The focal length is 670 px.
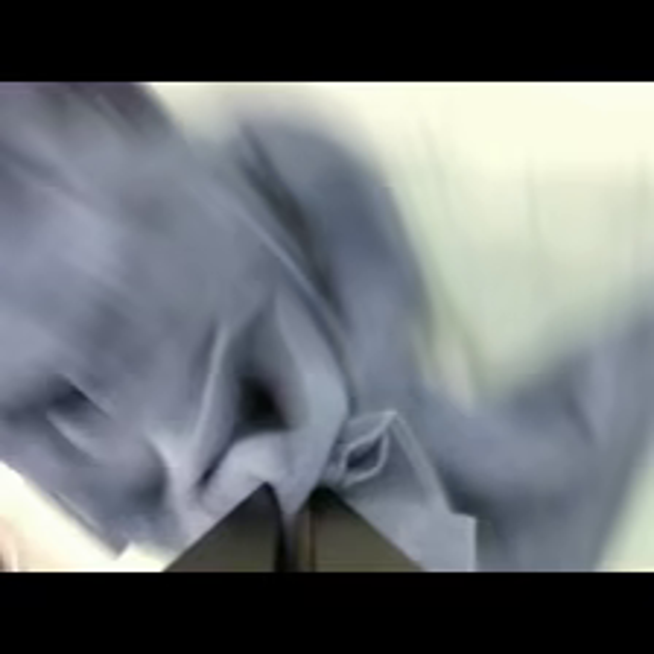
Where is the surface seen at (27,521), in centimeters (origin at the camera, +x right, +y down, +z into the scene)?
(-23.3, 14.4, 60.9)

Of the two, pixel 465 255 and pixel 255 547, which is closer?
pixel 255 547

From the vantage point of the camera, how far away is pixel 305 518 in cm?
17.0

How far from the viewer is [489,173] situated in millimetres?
258

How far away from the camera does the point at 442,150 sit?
0.269m

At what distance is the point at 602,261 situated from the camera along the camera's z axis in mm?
238

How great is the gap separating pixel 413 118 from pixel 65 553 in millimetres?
463

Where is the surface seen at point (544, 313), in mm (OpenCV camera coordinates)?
(100, -19, 257)

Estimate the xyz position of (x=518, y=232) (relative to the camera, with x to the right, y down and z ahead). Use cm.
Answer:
(9.0, -5.0, 25.6)

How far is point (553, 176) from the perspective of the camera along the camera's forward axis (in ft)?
0.796

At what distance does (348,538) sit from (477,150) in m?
0.176

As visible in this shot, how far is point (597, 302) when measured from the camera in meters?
0.243

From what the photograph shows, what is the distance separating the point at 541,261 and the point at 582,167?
0.117ft

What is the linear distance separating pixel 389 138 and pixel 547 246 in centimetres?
8.1

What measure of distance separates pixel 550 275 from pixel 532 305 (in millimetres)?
13

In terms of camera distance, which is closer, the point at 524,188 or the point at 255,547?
the point at 255,547

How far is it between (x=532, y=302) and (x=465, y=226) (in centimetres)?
4.1

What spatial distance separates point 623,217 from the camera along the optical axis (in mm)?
230

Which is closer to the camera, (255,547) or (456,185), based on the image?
(255,547)

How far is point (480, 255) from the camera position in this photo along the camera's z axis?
0.268m

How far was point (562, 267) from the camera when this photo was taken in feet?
0.815
